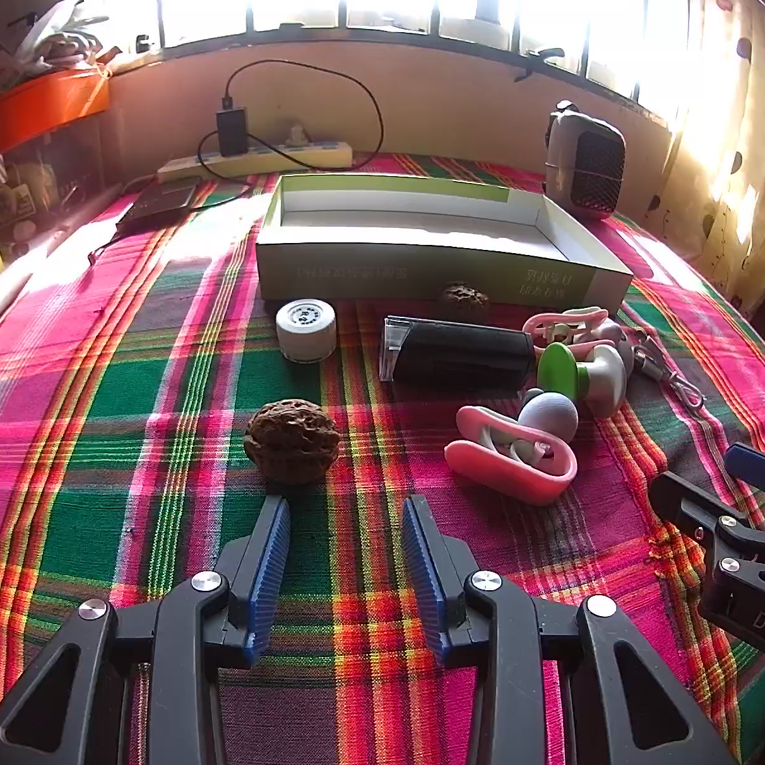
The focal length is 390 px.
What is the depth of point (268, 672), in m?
0.092
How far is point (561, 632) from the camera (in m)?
0.062
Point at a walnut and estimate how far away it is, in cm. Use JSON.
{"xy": [291, 441], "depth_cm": 12.1}
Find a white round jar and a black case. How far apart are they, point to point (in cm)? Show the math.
White round jar: at (307, 329), depth ≈ 16.6 cm
Black case: at (457, 354), depth ≈ 15.2 cm
Offset in the image plane ≈ 6.3 cm
Depth offset = 16.6 - 15.2 = 1.4 cm
Straight-line distance = sqrt(offset in the image plane^2 + depth offset^2) = sqrt(6.3^2 + 1.4^2) = 6.5 cm
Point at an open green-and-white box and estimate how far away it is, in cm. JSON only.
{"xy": [435, 274], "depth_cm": 20.2}
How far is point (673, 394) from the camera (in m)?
0.173
